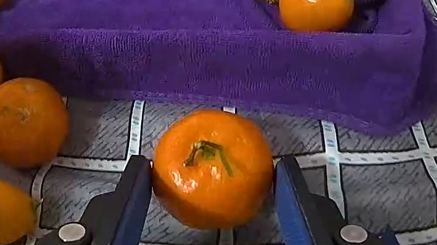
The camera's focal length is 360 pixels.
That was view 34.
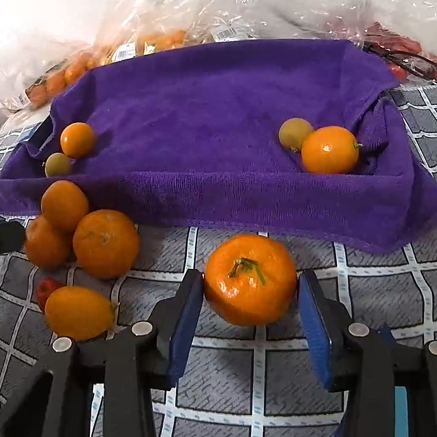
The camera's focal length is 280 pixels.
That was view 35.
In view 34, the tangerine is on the right.
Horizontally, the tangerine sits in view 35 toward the right.
